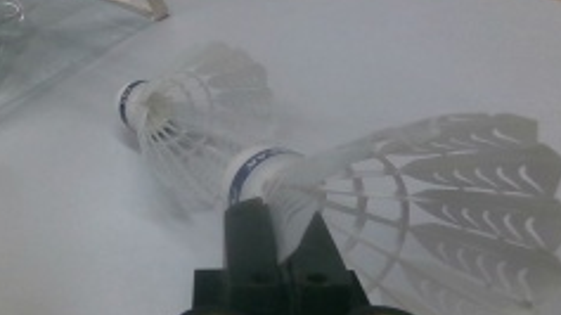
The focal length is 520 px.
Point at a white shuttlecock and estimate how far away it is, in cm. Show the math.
Location: (195, 112)
Opposite edges: (143, 157), (270, 94)
Apparent span = √((270 − 143)² + (157 − 94)²) = 142 px
True span ≈ 6.3 cm
Distance from the camera = focal length × true span / apparent span = 520 × 6.3 / 142 = 23.1 cm
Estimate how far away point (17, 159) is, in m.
0.259
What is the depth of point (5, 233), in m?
0.224
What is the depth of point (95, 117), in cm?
27.5
